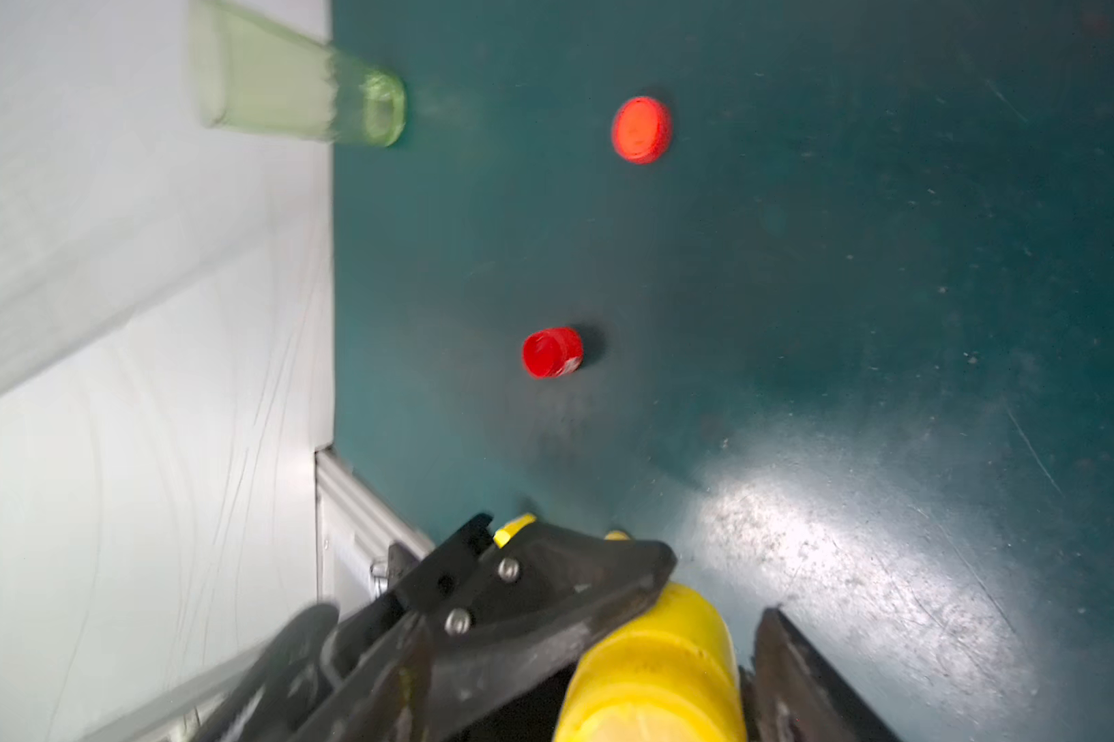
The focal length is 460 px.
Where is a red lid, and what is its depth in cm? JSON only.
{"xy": [640, 129], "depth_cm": 27.7}
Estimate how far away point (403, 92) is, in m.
0.429
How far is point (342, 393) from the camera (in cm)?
60.0
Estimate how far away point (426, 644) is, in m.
0.101
